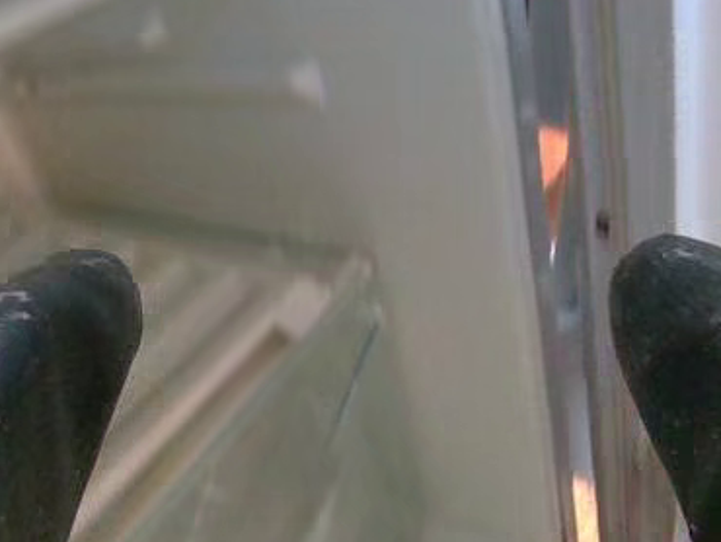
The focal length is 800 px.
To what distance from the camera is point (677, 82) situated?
28.4cm

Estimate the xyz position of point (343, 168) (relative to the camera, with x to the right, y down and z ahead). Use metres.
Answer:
(-0.008, -0.048, 0.377)

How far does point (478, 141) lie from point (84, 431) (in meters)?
0.272

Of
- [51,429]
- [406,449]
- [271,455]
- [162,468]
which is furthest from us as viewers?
[406,449]

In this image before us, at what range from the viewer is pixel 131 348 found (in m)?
0.096

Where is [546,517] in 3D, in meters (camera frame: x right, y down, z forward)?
(0.105, 0.140, 0.461)

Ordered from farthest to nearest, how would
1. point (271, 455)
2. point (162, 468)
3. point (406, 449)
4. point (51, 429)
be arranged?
point (406, 449) → point (271, 455) → point (162, 468) → point (51, 429)

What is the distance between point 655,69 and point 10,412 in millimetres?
269

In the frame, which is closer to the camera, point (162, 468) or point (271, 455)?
point (162, 468)

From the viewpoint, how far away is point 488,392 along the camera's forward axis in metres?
0.424

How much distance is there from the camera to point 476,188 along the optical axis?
1.144ft

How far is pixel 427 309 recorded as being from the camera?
1.336 feet

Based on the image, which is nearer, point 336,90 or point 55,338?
point 55,338

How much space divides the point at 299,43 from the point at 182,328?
13.5 centimetres

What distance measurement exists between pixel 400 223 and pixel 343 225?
3.2 centimetres

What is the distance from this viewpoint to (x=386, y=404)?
451mm

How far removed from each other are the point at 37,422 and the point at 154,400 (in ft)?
0.840

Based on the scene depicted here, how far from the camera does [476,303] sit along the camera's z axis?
38.9cm

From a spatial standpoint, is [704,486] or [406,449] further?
[406,449]

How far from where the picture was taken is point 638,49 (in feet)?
0.928

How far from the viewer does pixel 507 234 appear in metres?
0.357

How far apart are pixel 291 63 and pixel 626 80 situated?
0.143 metres

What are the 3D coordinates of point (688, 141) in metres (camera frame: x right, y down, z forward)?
(0.118, -0.047, 0.292)
